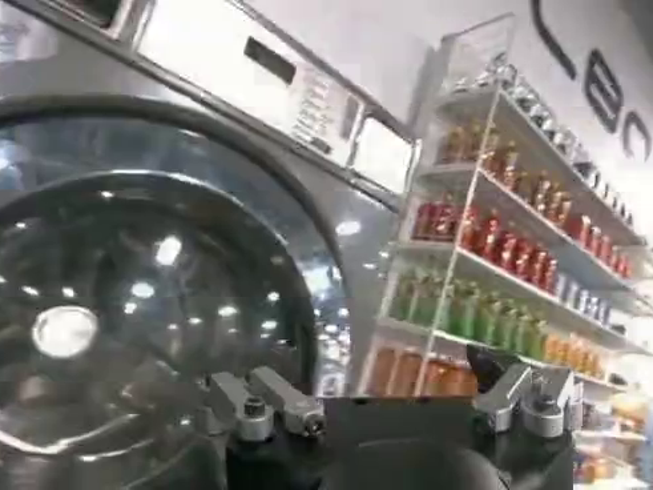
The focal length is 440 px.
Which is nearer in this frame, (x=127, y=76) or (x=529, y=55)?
(x=127, y=76)

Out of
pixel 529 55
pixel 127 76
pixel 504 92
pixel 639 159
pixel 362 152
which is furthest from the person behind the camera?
pixel 639 159

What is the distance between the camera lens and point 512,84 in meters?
1.754

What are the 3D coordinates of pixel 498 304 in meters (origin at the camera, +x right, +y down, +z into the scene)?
(0.785, 0.270, 1.948)

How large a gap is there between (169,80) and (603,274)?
2.879m

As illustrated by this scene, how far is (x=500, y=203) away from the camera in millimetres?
1883

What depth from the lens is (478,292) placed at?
190.7cm

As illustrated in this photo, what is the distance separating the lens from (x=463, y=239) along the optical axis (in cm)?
179.2

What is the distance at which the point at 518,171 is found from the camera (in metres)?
2.139

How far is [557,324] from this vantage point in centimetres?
260.0

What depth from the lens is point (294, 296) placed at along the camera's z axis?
60.9cm

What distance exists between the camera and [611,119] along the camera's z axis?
329.5 cm

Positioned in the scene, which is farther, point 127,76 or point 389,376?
point 389,376

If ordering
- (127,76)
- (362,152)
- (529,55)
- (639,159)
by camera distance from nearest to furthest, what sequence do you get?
(127,76)
(362,152)
(529,55)
(639,159)

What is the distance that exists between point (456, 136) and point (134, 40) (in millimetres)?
1659

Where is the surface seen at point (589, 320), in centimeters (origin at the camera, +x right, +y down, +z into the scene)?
(157.2, 44.8, 248.2)

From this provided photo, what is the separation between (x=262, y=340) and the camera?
60.5cm

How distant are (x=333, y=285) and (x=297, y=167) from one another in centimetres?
17.4

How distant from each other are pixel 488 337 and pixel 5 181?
181.1 centimetres

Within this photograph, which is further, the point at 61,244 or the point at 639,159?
the point at 639,159

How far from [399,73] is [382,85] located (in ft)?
0.432

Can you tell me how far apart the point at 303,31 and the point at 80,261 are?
4.719 ft

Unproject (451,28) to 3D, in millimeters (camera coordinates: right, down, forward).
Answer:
(621, -1069, 2146)
